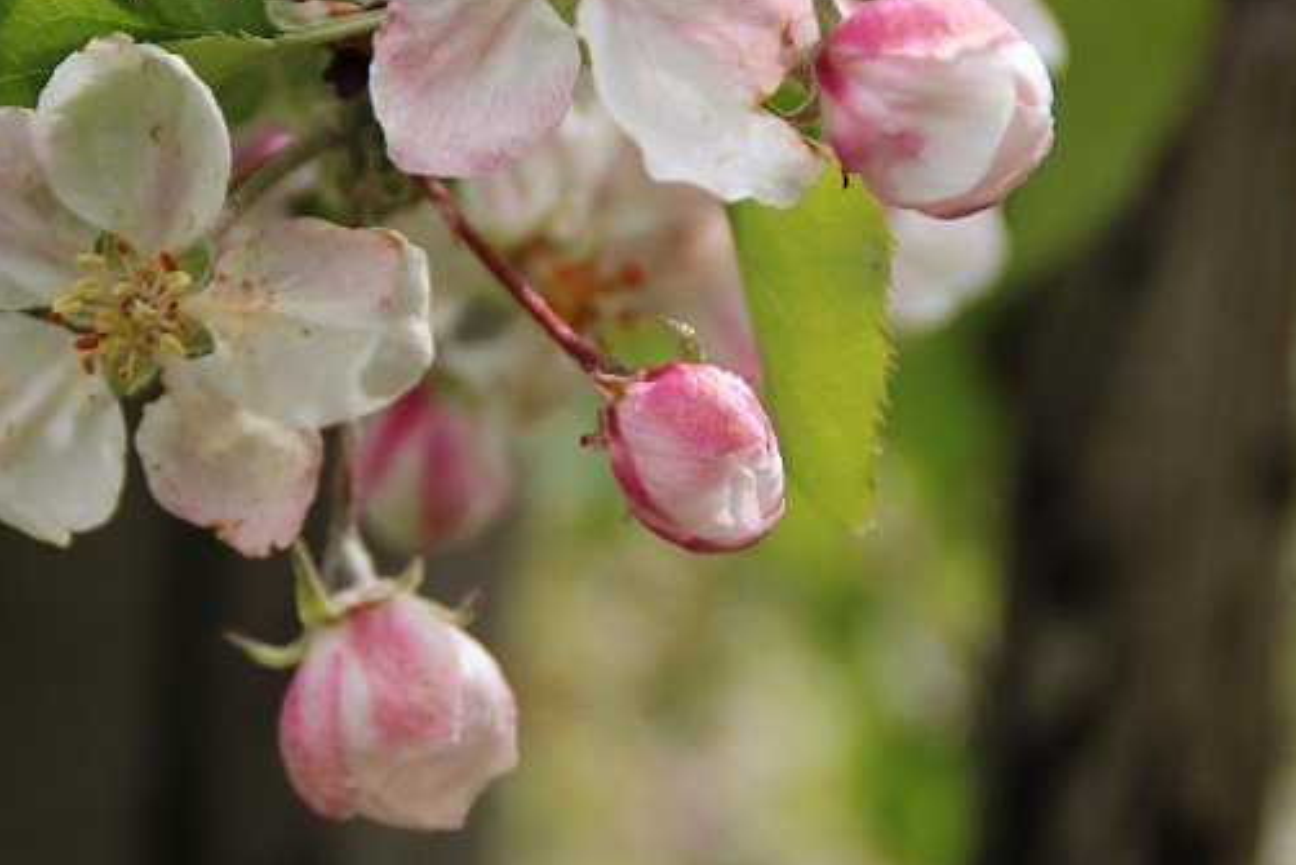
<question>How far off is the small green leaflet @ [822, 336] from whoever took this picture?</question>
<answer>About 27.0 centimetres from the camera.</answer>
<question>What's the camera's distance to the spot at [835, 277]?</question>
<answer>26.8 centimetres from the camera.</answer>
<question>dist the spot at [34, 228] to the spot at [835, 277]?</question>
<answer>Estimated: 5.9 centimetres.</answer>
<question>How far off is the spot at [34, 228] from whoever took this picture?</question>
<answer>25.5 centimetres.</answer>
